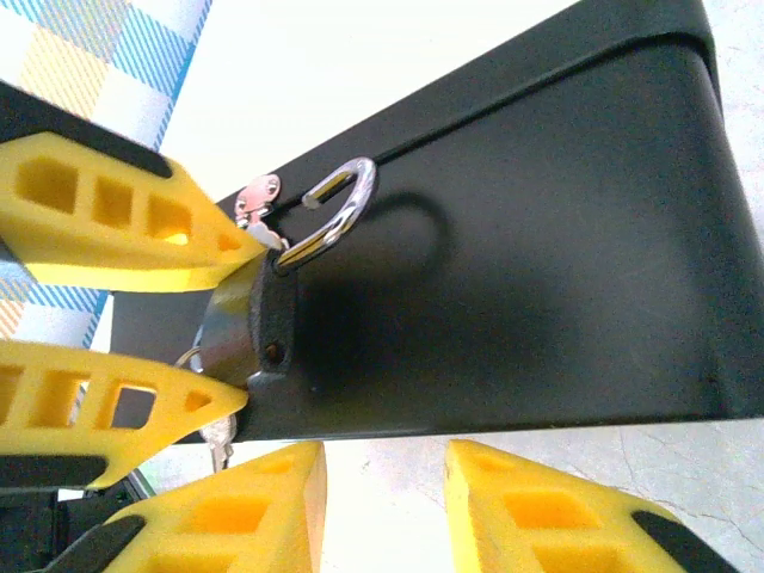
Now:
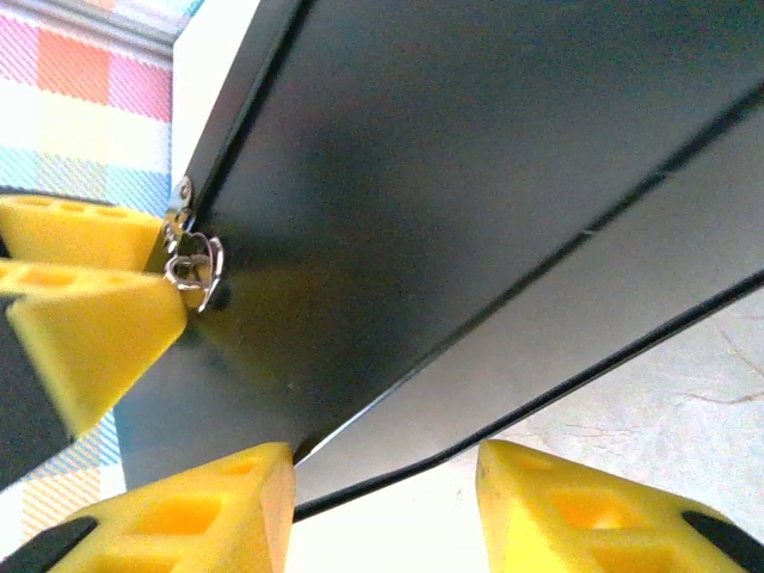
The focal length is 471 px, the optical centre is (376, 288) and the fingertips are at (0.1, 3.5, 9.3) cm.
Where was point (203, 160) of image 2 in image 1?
[299, 176]
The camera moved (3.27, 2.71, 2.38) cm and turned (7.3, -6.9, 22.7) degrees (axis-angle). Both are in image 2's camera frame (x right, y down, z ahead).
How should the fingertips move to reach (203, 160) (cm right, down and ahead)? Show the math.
Match in image 1: (299, 176)
Lens distortion: small
Without the rotation = (299, 176) rotated by (-7.3, 6.9, -22.7) degrees = (332, 264)
Shift in x = 332 − 203 = 129 px
Pixels from centre = 332 − 376 = -44 px
Depth = (focal length × move right − pixels from centre × move ahead) ÷ shift = (471 × 3.27 − (-44) × 2.38) ÷ 129 = (1540.17 − (-104.72)) ÷ 129 = 1644.89 ÷ 129 = 12.8 cm
Right of the camera = (x − centre x) × depth ÷ focal length = (203 − 376) × 12.8 ÷ 471 = -4.7 cm
Down from the camera = (y − centre y) × depth ÷ focal length = (160 − 288) × 12.8 ÷ 471 = -3.5 cm
Offset = (right, down, depth) − fingertips = (-4.7, -3.5, 12.8) − (0.1, 3.5, 9.3) = (-4.8, -7.0, 3.5) cm
Between the fingers? no
